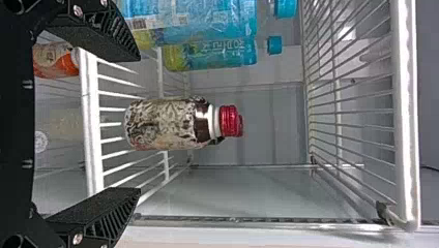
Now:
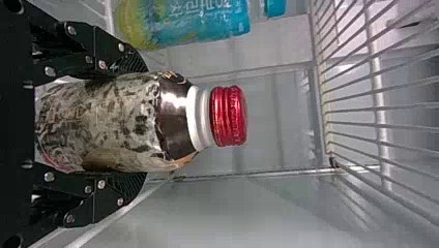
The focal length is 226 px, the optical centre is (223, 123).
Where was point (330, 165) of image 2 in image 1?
[311, 162]
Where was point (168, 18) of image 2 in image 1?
[200, 52]
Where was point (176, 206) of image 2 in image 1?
[197, 183]
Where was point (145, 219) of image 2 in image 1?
[178, 189]
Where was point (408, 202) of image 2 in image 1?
[348, 183]
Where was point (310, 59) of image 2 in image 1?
[301, 80]
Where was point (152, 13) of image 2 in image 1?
[189, 48]
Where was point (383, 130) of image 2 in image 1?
[339, 138]
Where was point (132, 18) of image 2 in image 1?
[174, 50]
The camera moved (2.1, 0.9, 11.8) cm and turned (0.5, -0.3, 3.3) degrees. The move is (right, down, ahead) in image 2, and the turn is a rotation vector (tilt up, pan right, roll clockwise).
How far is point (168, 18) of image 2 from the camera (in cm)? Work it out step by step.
Match in image 1: (200, 52)
Lens distortion: small
Without the rotation = (200, 52) rotated by (-0.5, 0.3, -3.3) degrees = (197, 56)
Disparity in y = 56 − 18 = 38 px
Pixels from centre = 56 − 123 = -67 px
Depth = (focal length × move down − pixels from centre × move ahead) / disparity = (226 × 0.9 − (-67) × 11.8) / 38 = (203.4 − (-790.6)) / 38 = 994 / 38 = 26.2 cm
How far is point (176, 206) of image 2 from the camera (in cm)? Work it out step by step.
Match in image 1: (197, 183)
Lens distortion: small
Without the rotation = (197, 183) rotated by (-0.5, 0.3, -3.3) degrees = (202, 186)
Disparity in x = 202 − 176 = 26 px
Pixels from centre = 202 − 223 = -21 px
Depth = (focal length × move right − pixels from centre × move ahead) / disparity = (226 × 2.1 − (-21) × 11.8) / 26 = (474.6 − (-247.8)) / 26 = 722.4 / 26 = 27.8 cm
